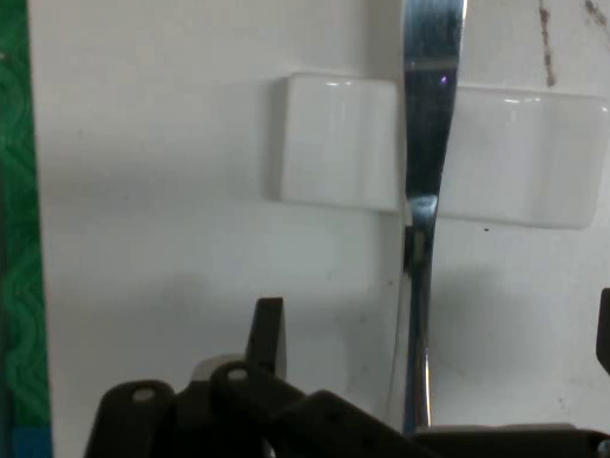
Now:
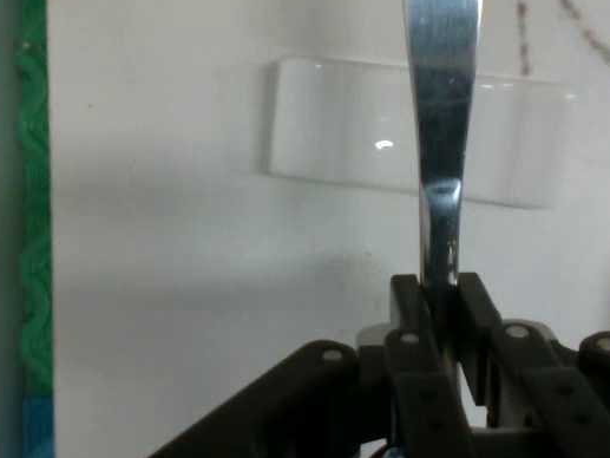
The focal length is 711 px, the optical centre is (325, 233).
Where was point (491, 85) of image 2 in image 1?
[516, 100]
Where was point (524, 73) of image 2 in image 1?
[549, 85]
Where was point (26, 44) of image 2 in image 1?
[1, 54]
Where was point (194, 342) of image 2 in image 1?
hidden
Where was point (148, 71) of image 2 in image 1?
[143, 92]
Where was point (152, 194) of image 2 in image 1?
[153, 225]
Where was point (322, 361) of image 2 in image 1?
on the gripper
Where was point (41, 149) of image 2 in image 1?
[21, 166]
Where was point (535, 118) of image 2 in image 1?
[566, 134]
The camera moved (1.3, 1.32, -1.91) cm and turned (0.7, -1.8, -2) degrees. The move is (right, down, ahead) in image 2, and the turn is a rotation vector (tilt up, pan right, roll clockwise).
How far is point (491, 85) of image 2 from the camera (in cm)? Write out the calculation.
In image 1: (516, 100)
Lens distortion: small
Without the rotation = (516, 100) rotated by (-0.7, 1.8, 2) degrees = (544, 115)
Disparity in x = 544 - 491 = 53 px
Pixels from centre = 544 - 325 = 219 px
Depth = (focal length * move right - pixels from centre * move ahead) / disparity = (711 * 1.3 - 219 * (-1.91)) / 53 = (924.3 - (-418.29)) / 53 = 1342.59 / 53 = 25.3 cm
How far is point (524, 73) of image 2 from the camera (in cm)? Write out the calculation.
In image 1: (549, 85)
Lens distortion: small
Without the rotation = (549, 85) rotated by (-0.7, 1.8, 2) degrees = (578, 101)
Disparity in x = 578 - 524 = 54 px
Pixels from centre = 578 - 325 = 253 px
Depth = (focal length * move right - pixels from centre * move ahead) / disparity = (711 * 1.3 - 253 * (-1.91)) / 54 = (924.3 - (-483.23)) / 54 = 1407.53 / 54 = 26.1 cm
